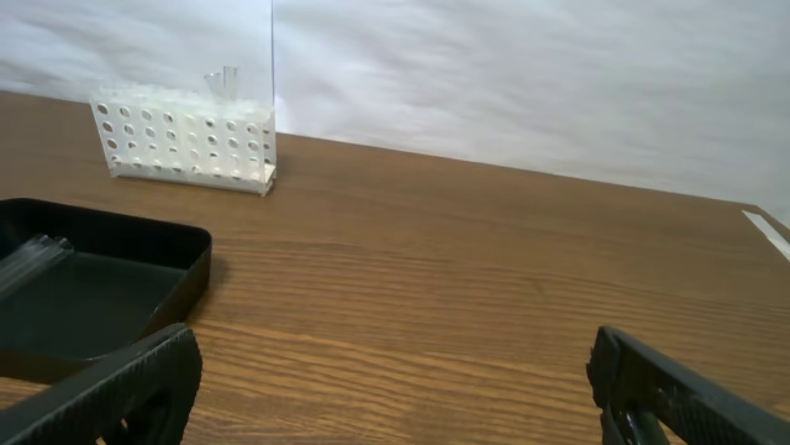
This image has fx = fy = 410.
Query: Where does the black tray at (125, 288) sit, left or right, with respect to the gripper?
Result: left
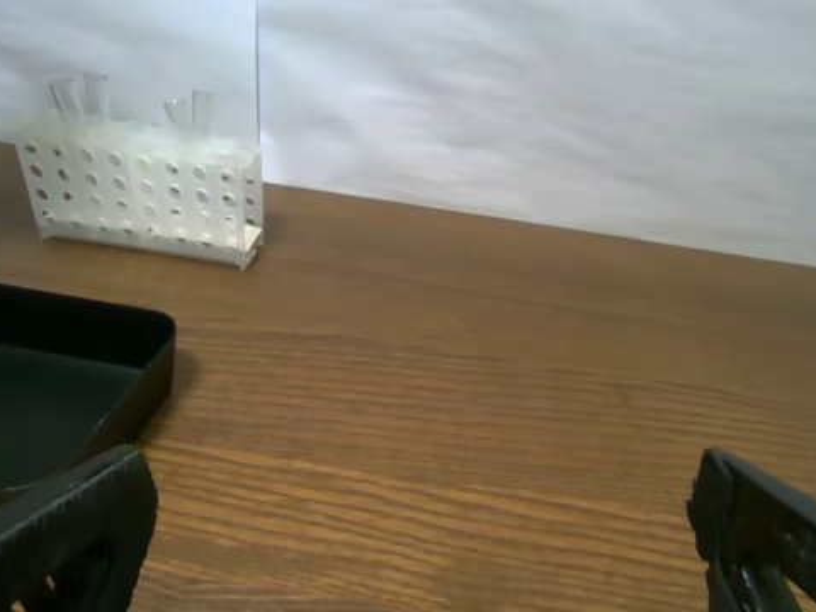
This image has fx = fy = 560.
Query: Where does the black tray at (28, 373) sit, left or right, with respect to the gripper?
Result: left
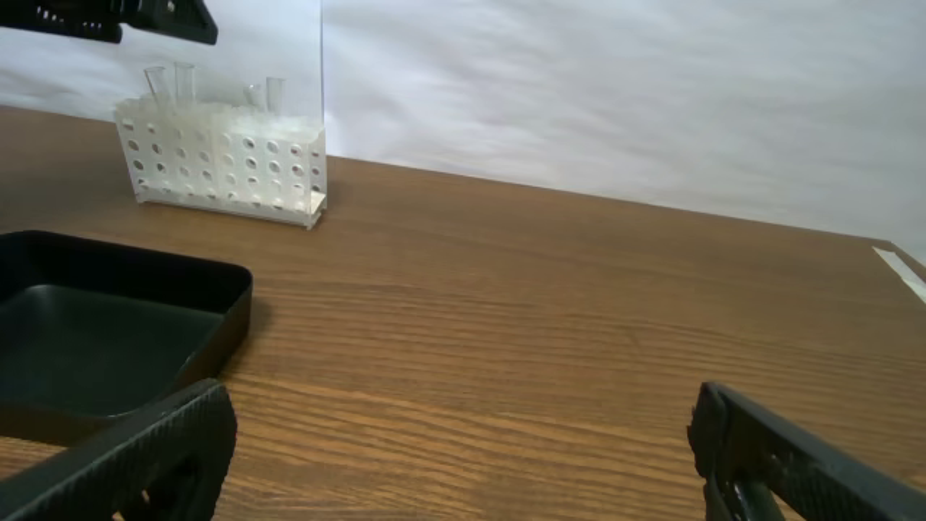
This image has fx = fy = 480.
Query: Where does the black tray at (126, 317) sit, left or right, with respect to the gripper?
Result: left
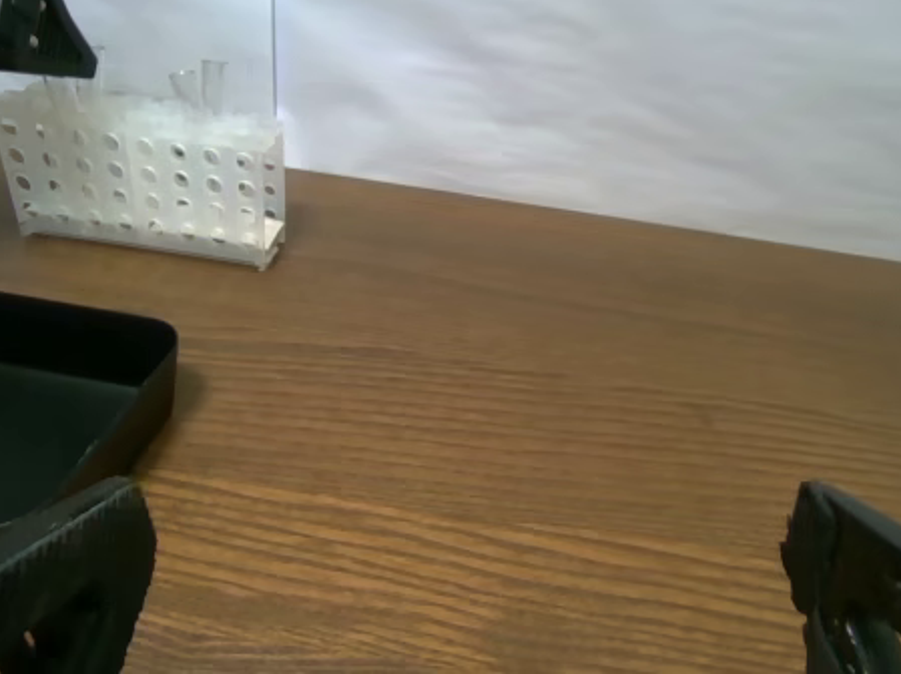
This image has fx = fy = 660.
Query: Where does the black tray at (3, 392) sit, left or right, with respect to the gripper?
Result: left
